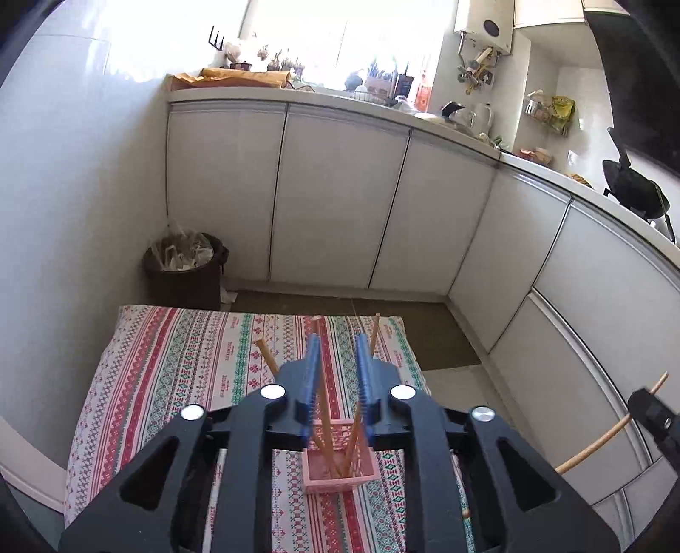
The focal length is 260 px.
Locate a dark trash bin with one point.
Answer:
(185, 266)

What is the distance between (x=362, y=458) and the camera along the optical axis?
0.24 meters

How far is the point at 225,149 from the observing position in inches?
27.13

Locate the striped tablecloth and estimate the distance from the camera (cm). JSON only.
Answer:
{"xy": [178, 374], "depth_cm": 34.3}

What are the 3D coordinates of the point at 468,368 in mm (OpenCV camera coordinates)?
(503, 351, 896)

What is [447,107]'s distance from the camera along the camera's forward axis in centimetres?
83.2

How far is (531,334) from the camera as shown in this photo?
666mm

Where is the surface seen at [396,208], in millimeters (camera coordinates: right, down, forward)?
(199, -247, 891)

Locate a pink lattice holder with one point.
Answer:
(340, 466)

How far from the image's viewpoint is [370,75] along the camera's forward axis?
3.390 ft

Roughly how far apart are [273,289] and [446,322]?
0.77 m

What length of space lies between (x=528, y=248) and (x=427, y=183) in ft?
1.38

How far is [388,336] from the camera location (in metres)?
0.53

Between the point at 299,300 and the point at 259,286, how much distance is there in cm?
17.2

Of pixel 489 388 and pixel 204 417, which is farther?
pixel 489 388

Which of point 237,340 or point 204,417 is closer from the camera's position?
point 204,417

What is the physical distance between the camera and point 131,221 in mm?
535

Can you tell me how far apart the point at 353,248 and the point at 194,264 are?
0.56 m

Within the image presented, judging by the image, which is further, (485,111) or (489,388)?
(485,111)

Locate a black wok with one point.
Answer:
(635,189)

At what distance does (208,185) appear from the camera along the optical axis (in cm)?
74.1
